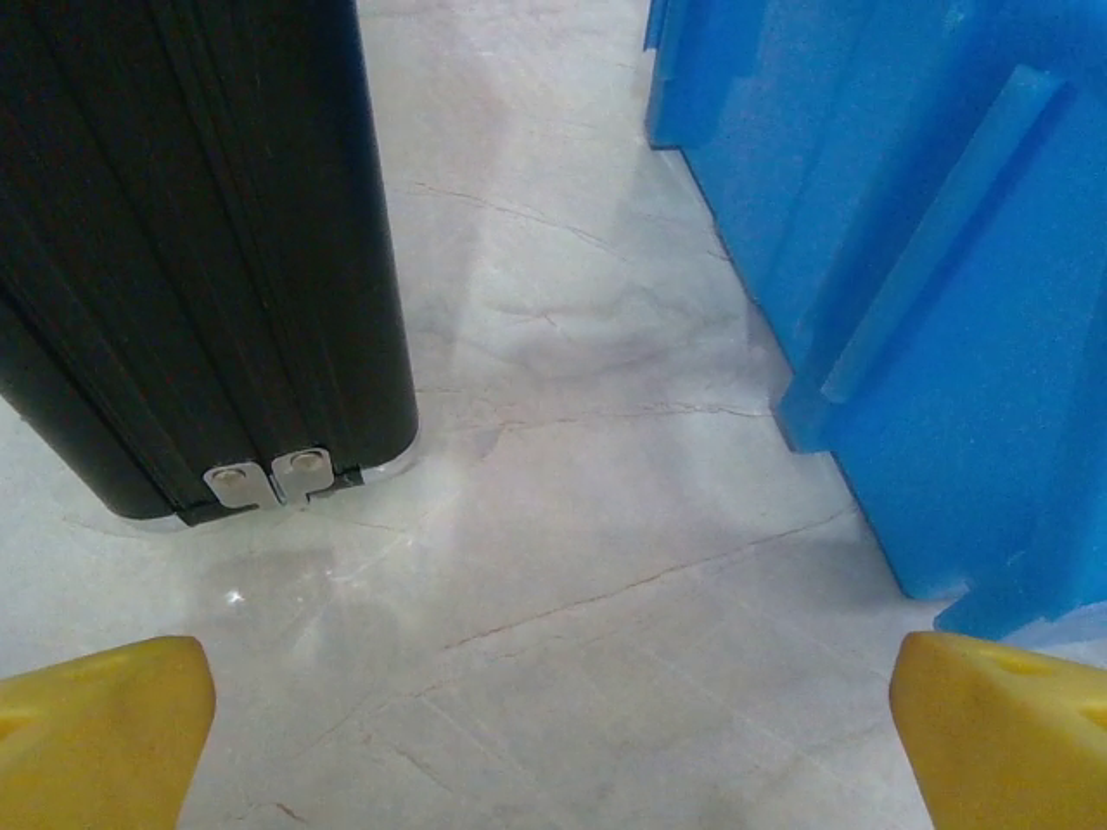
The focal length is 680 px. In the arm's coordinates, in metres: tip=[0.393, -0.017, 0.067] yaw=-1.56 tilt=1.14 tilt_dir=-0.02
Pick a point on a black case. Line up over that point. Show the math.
Black case: pixel (201, 327)
Where the gripper would land: (529, 758)
Gap right in the image ≈ -0.053 m
Gap up in the image ≈ 0.042 m
Image right, in the arm's axes = (cos(yaw), sin(yaw)) = (cos(-1.56), sin(-1.56)) = (0.011, -1.000)
Image up, in the arm's axes = (-sin(yaw), cos(yaw)) = (1.000, 0.011)
Move = gap right · image right + gap up · image up = -0.053 · (0.011, -1.000) + 0.042 · (1.000, 0.011) = (0.041, 0.053) m
Target = tip + move = (0.393, -0.017) + (0.041, 0.053) = (0.434, 0.036) m
Distance to move = √(0.041² + 0.053²) = 0.067 m
Lined up to begin with (within 0.02 m)? 0.067 ≥ 0.02, so no
